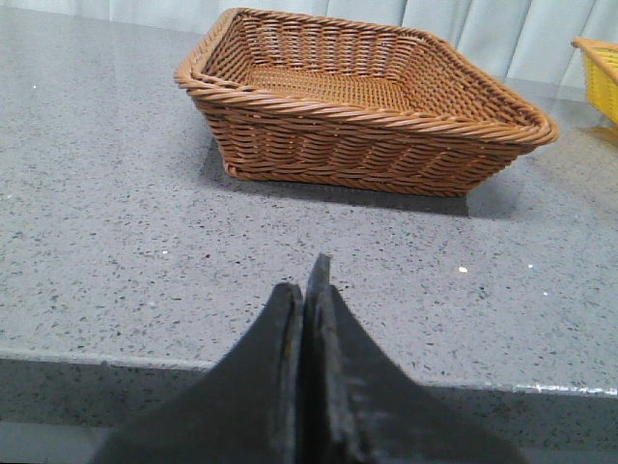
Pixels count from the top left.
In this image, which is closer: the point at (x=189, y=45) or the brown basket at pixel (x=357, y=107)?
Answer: The brown basket at pixel (x=357, y=107).
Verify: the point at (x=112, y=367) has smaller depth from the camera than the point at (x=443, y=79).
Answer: Yes.
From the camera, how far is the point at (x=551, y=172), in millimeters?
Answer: 417 mm.
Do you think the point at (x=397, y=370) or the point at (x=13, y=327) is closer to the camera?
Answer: The point at (x=397, y=370).
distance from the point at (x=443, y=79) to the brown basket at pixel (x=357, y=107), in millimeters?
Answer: 229 mm.
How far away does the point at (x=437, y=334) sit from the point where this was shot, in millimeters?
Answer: 214 mm.
